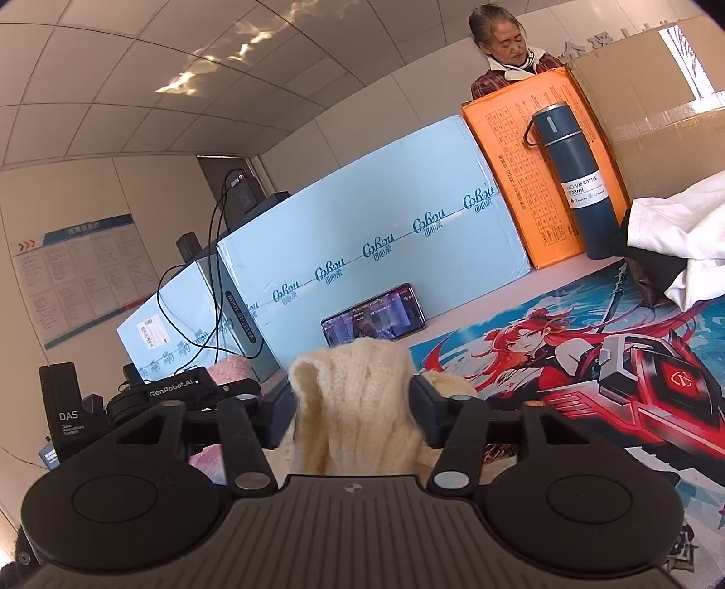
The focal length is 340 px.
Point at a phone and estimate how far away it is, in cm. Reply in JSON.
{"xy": [374, 315], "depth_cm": 53.1}
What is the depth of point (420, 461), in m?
0.123
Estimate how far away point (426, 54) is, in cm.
327.4
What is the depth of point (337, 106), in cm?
384.7
